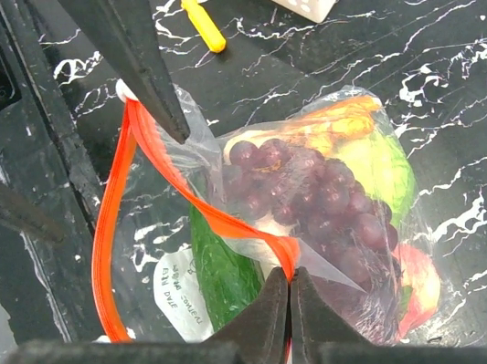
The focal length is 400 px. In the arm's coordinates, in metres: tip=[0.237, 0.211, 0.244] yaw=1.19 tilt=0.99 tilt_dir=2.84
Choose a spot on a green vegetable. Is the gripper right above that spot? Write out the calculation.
Green vegetable: pixel (227, 274)
Where the gripper would land: (318, 270)
Offset right in the picture ≈ -0.049 m
Offset up in the picture ≈ -0.001 m
Picture right, in the arm's axes = (cos(yaw), sin(yaw)) = (cos(1.19), sin(1.19)) = (0.372, 0.928)
Picture up, in the arm's axes = (-sin(yaw), cos(yaw)) = (-0.928, 0.372)
Move = offset right · picture right + offset up · picture up = -0.049 · (0.372, 0.928) + (-0.001) · (-0.928, 0.372) = (-0.017, -0.046) m
Goal = tip + move = (0.237, 0.211) + (-0.017, -0.046) = (0.220, 0.165) m
Length of the move = √((-0.017)² + (-0.046)²) = 0.049 m
Lined up (within 0.02 m)? 0.049 ≥ 0.02, so no
